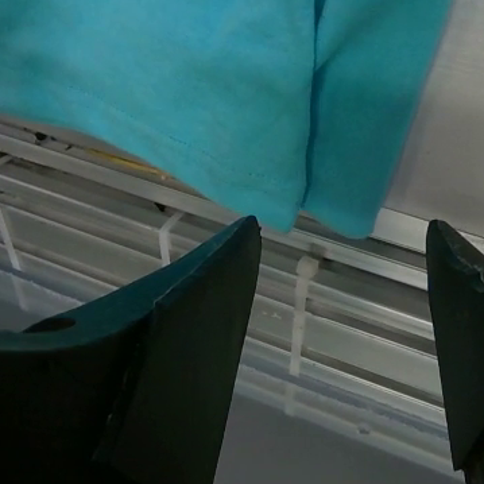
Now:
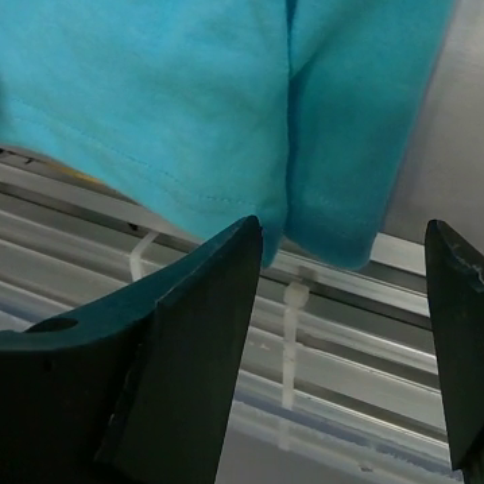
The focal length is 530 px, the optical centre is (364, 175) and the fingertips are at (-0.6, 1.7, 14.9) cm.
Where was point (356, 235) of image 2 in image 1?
[363, 209]
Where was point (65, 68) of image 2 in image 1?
[122, 60]
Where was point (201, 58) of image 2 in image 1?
[240, 53]
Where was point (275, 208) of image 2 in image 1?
[295, 183]
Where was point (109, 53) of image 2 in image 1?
[162, 48]
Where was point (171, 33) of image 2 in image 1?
[217, 31]
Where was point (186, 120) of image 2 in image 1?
[224, 105]
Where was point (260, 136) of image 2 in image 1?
[286, 120]
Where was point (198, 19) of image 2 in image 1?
[240, 21]
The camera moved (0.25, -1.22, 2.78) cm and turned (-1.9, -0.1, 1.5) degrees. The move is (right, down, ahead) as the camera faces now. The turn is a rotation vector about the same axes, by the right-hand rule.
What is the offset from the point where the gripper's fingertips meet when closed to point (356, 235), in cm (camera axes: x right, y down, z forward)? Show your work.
Same point in image 1: (363, 209)
Lens distortion: small
Without the rotation = (363, 209) rotated by (1.9, 0.1, -1.5) degrees = (365, 191)
Shift in y = 191 - 235 = -44 px
Pixels from centre = 191 - 175 = 16 px
Depth = (focal length * move down - pixels from centre * move ahead) / shift = (530 * (-1.22) - 16 * 2.78) / (-44) = (-646.6 - 44.48) / (-44) = -691.08 / (-44) = 15.7 cm
Right of the camera = (x - centre x) * depth / focal length = (356 - 364) * 15.7 / 530 = -0.2 cm
Down from the camera = (y - centre y) * depth / focal length = (235 - 175) * 15.7 / 530 = 1.8 cm
Offset = (right, down, depth) - fingertips = (-0.2, 1.8, 15.7) - (-0.6, 1.7, 14.9) = (0.4, 0.1, 0.8) cm
Between the fingers? yes
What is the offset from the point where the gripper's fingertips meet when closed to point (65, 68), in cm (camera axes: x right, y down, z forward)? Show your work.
Same point in image 1: (122, 60)
Lens distortion: small
Without the rotation = (122, 60) rotated by (1.9, 0.1, -1.5) degrees = (118, 48)
Shift in x = 118 - 65 = 53 px
Pixels from centre = 118 - 364 = -246 px
Depth = (focal length * move right - pixels from centre * move ahead) / shift = (530 * 0.25 - (-246) * 2.78) / 53 = (132.5 - (-683.88)) / 53 = 816.38 / 53 = 15.4 cm
Right of the camera = (x - centre x) * depth / focal length = (65 - 364) * 15.4 / 530 = -8.7 cm
Down from the camera = (y - centre y) * depth / focal length = (68 - 175) * 15.4 / 530 = -3.1 cm
Offset = (right, down, depth) - fingertips = (-8.7, -3.1, 15.4) - (-0.6, 1.7, 14.9) = (-8.1, -4.8, 0.5) cm
Between the fingers? no
